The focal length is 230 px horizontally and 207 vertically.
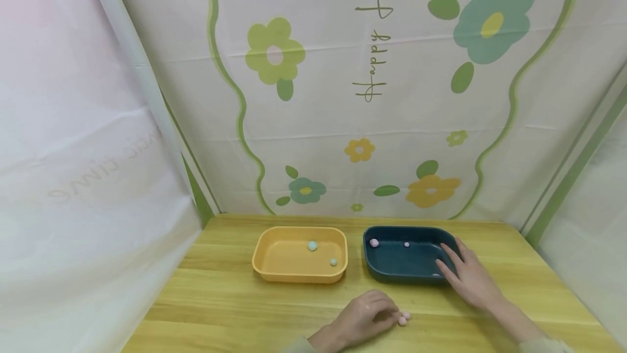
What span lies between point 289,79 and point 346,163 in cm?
28.4

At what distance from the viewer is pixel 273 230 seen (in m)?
0.683

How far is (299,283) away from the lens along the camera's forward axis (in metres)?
0.584

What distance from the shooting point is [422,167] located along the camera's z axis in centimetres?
63.2

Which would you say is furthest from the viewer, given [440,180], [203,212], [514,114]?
[203,212]

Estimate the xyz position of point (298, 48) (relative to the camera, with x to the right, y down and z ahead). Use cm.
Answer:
(-3.2, -29.3, 46.9)

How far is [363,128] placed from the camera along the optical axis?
570mm

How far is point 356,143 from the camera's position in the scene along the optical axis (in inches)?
23.59

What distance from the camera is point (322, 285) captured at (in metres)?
0.578

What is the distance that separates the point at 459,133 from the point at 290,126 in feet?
1.373

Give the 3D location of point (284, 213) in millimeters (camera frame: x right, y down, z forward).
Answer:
(-103, 144, 806)

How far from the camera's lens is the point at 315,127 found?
1.890 feet

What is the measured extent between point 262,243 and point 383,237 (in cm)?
35.8

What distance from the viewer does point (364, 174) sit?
0.671 metres

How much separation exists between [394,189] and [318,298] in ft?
1.308

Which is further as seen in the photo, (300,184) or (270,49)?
(300,184)

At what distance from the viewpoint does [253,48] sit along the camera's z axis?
1.553 ft

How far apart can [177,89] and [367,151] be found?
0.507 m

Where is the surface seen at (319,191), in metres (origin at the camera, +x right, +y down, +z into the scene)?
(0.017, 0.052, 0.729)

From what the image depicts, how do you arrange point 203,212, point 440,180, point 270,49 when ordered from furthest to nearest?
point 203,212 → point 440,180 → point 270,49

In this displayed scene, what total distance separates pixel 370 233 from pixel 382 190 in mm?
150

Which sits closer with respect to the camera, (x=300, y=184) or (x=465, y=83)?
(x=465, y=83)

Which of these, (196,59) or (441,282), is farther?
(441,282)
